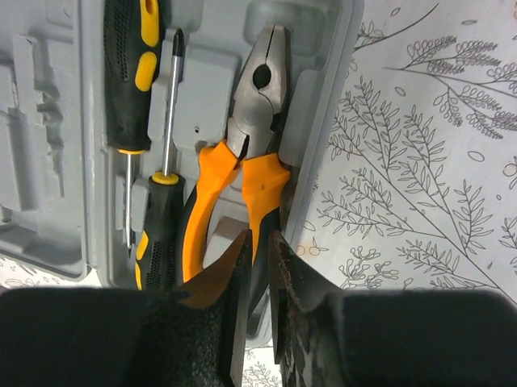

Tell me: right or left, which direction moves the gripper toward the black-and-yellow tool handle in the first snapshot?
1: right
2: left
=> 2
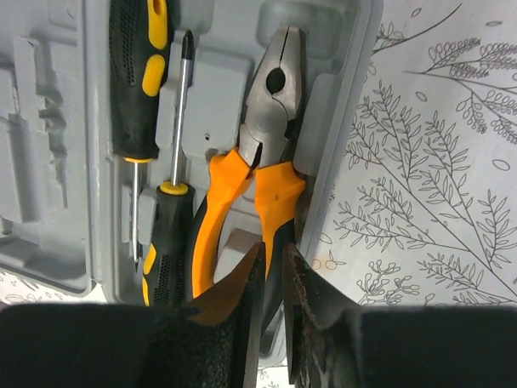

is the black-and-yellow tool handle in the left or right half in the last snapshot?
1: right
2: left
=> 2
